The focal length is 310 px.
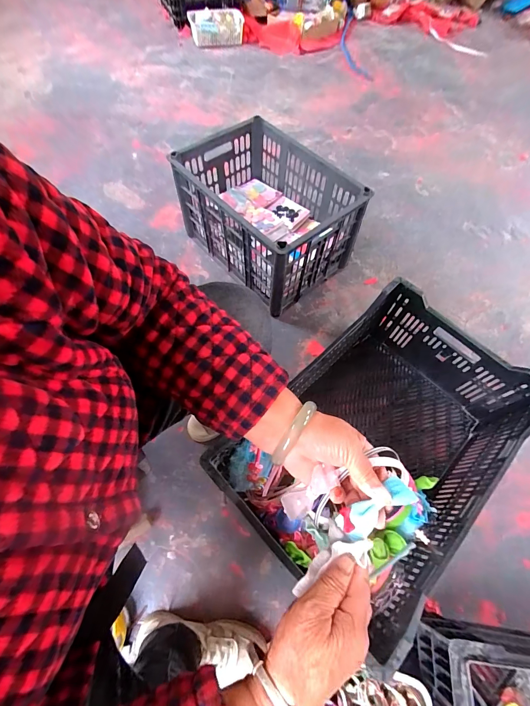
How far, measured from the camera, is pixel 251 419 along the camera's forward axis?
30.4cm

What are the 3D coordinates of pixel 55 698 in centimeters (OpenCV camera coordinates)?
(-17.7, 29.3, 26.6)

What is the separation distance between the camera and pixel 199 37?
2.076 metres

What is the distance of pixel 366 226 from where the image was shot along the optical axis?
1163 millimetres

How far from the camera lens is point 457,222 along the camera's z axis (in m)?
1.157

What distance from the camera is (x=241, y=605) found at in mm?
640

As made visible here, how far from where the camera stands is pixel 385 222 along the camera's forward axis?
115.9 cm

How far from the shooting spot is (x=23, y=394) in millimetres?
183

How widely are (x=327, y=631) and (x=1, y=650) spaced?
0.666 feet

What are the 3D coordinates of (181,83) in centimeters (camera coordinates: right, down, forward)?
(-49.6, -160.2, 186.0)

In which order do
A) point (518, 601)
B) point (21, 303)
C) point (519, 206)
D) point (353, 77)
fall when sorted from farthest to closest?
point (353, 77) → point (519, 206) → point (518, 601) → point (21, 303)

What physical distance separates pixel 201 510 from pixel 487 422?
71.6cm

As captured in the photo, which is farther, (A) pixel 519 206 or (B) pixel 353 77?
(B) pixel 353 77

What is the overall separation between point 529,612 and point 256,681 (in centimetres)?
78.0

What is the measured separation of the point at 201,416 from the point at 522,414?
687 mm

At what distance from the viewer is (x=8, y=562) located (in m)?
0.178

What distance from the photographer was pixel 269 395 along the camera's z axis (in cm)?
30.6

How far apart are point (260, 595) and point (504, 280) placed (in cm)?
114.5

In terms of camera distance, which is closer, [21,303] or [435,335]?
[21,303]

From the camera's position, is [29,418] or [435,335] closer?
[29,418]

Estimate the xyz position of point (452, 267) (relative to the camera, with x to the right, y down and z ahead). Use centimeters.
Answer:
(63.1, -28.7, 105.4)

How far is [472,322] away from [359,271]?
38.0 cm

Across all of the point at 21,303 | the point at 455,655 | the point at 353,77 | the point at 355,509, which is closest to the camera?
the point at 21,303
